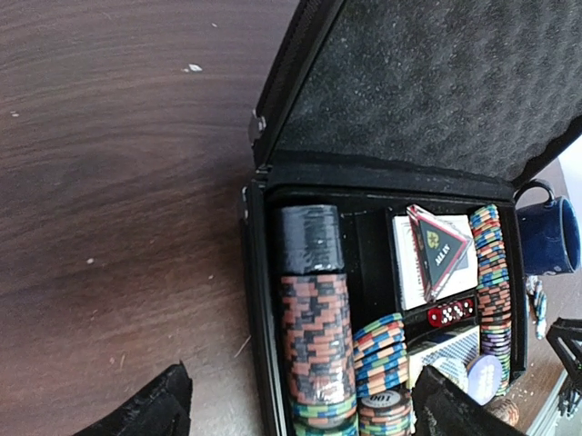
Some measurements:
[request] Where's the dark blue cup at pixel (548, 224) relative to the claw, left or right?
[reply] Right.
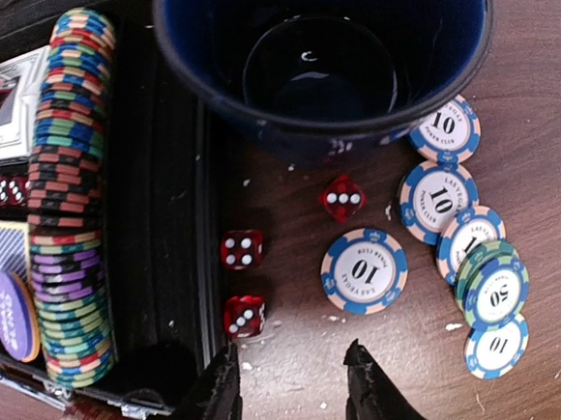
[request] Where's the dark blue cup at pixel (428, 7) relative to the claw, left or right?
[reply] Right.
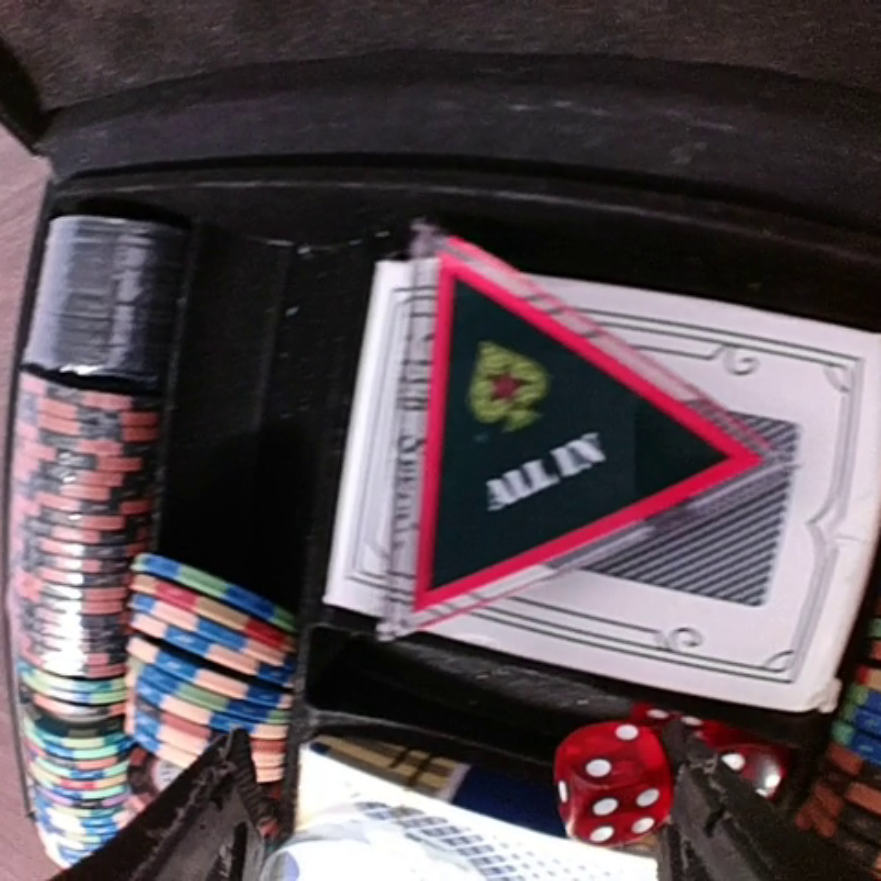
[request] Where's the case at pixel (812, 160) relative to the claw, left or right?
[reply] Right.
